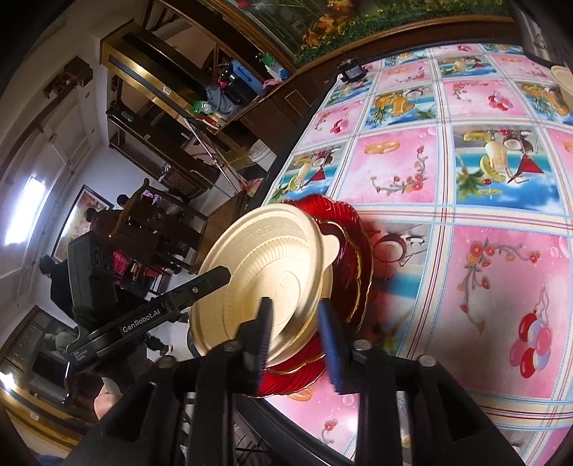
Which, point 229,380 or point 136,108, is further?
point 136,108

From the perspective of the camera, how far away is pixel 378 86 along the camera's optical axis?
0.351 metres

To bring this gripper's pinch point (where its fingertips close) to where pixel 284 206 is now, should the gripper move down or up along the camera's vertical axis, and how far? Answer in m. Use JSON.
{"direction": "up", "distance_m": 0.070}

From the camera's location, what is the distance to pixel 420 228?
17.7 centimetres

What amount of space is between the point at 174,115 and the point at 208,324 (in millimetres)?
2488

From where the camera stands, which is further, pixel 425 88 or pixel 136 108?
pixel 136 108

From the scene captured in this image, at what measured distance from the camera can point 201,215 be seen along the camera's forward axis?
4.436ft

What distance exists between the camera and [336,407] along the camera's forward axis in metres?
0.142

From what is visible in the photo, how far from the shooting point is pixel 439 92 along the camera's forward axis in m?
0.230

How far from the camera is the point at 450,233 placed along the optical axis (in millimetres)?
154

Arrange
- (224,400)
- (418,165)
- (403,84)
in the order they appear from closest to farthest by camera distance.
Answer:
(224,400), (418,165), (403,84)

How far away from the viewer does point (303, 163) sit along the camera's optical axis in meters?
0.369

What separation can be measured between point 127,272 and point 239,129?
2.840 meters

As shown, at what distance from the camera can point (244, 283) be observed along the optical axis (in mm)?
225

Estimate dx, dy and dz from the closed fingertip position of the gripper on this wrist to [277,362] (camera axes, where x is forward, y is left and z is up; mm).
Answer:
(9, 12, -44)

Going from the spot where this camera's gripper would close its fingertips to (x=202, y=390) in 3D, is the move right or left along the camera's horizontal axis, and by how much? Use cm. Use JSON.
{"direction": "left", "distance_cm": 2.9}

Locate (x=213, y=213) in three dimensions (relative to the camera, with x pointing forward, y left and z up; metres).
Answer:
(1.353, 0.511, 0.212)

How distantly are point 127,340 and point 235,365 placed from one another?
4.08 inches

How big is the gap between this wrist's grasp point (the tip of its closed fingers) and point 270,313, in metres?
0.023

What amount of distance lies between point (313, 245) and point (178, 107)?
231.0 cm

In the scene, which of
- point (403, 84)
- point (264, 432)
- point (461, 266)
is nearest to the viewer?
point (461, 266)

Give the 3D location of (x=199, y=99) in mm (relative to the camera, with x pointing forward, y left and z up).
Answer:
(1620, 886, 1401)

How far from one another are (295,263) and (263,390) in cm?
11.4

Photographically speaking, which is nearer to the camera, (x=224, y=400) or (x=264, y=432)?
(x=224, y=400)

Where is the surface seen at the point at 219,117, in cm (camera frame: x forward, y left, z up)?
(162.5, 63.9, 114.0)

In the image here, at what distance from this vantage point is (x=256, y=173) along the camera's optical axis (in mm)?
2270

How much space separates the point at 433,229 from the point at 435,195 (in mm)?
40
